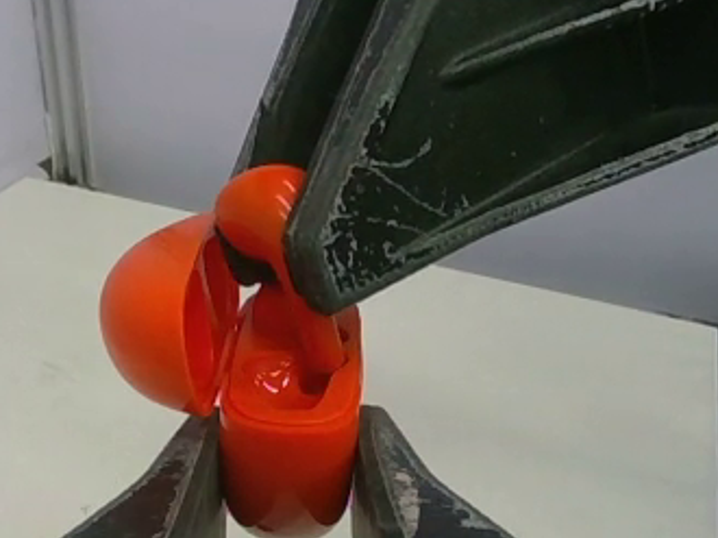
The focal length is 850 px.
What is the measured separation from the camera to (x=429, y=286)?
0.751 metres

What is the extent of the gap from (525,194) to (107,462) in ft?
1.505

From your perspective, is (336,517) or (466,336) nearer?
(336,517)

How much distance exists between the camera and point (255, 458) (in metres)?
0.116

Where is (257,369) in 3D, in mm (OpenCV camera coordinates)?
(-15, 15, 122)

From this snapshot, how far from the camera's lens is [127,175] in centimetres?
94.4

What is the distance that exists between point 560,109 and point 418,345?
1.786ft

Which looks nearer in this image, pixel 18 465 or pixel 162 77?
pixel 18 465

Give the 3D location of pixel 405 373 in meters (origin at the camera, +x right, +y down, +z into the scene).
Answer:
(0.034, 0.079, 0.636)

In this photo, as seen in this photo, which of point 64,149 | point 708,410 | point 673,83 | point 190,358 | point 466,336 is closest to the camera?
point 190,358

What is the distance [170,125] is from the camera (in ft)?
2.944

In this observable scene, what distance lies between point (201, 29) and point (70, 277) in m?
0.283

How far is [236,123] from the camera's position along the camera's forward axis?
34.26 inches

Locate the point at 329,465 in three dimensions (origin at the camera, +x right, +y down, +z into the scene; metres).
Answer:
(-0.004, 0.027, 0.117)

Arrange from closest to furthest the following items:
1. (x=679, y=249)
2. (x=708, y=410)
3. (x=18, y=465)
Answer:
(x=18, y=465) → (x=708, y=410) → (x=679, y=249)

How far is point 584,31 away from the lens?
0.131 m

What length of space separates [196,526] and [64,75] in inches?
34.81

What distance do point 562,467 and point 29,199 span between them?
58.5cm

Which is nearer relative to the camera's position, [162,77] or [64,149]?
[162,77]

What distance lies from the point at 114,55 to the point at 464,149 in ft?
2.721

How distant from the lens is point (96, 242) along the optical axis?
2.556 ft

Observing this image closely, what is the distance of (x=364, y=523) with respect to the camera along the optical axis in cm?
11.2

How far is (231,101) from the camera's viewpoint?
2.827 ft
